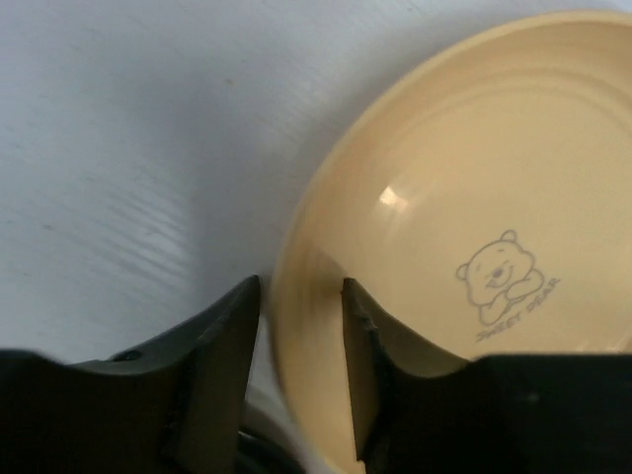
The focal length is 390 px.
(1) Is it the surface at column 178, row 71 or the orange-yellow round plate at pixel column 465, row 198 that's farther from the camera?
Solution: the orange-yellow round plate at pixel column 465, row 198
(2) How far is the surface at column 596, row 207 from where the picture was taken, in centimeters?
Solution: 15.7 centimeters
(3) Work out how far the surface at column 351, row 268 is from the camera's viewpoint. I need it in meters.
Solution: 0.147 meters
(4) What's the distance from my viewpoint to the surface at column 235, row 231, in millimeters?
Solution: 142 millimeters
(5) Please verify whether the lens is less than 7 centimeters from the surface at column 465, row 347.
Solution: no
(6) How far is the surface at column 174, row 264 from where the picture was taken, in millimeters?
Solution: 142 millimeters
